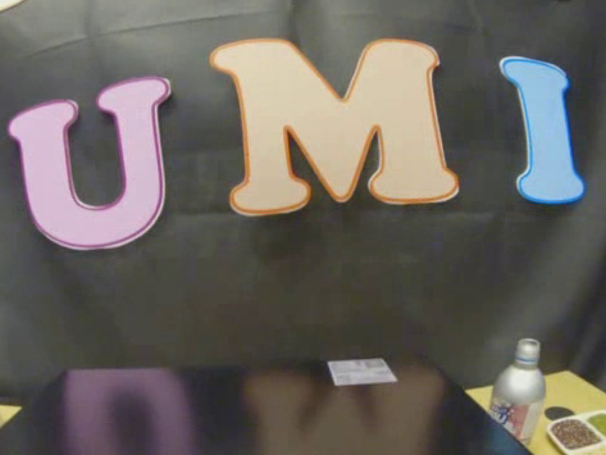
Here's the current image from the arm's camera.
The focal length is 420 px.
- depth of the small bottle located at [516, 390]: 383 millimeters
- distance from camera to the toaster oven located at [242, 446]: 204 millimeters
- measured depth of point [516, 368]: 397 millimeters
